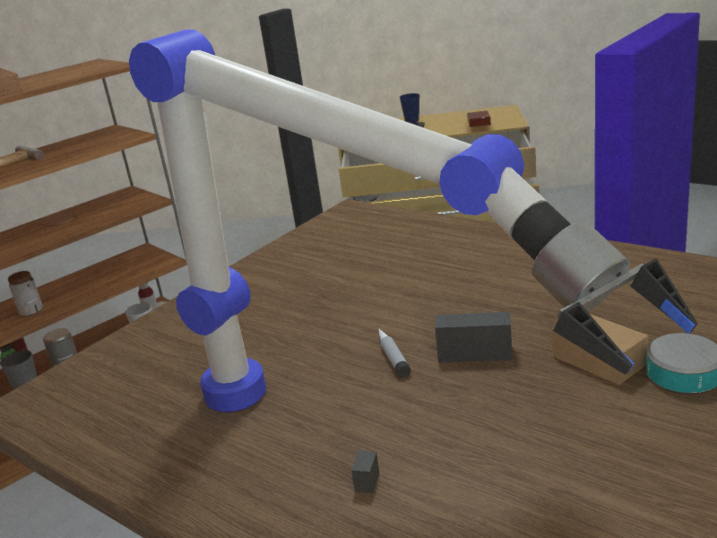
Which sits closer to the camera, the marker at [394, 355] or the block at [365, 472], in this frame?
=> block
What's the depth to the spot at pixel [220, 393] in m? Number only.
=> 0.965
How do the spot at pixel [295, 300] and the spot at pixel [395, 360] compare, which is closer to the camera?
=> spot at pixel [395, 360]
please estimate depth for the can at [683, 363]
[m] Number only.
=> 0.892
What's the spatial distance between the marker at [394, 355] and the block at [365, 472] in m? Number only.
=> 0.236
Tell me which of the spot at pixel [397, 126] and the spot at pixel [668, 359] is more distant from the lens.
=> spot at pixel [668, 359]
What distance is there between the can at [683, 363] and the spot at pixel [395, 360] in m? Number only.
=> 0.343
